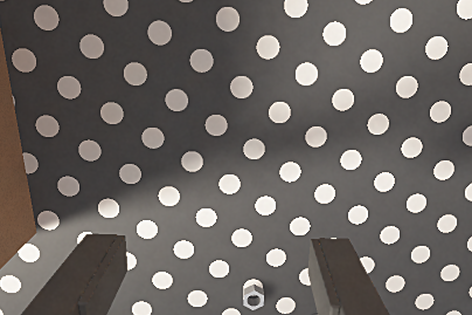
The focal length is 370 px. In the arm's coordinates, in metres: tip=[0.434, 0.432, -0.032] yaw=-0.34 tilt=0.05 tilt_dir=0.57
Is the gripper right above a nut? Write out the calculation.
Nut: at (254, 302)
Going straight down, the gripper lands at: (223, 187)
Offset right in the image ≈ 0.016 m
Offset up in the image ≈ -0.059 m
Image right, in the arm's axes = (cos(yaw), sin(yaw)) = (cos(-0.34), sin(-0.34)) = (0.943, -0.333)
Image up, in the arm's axes = (-sin(yaw), cos(yaw)) = (0.333, 0.943)
Move = offset right · image right + offset up · image up = 0.016 · (0.943, -0.333) + (-0.059) · (0.333, 0.943) = (-0.005, -0.061) m
Goal = tip + move = (0.434, 0.432) + (-0.005, -0.061) = (0.429, 0.371) m
Distance to move = √((-0.005)² + (-0.061)²) = 0.061 m
Lined up (within 0.02 m)? 0.061 ≥ 0.02, so no
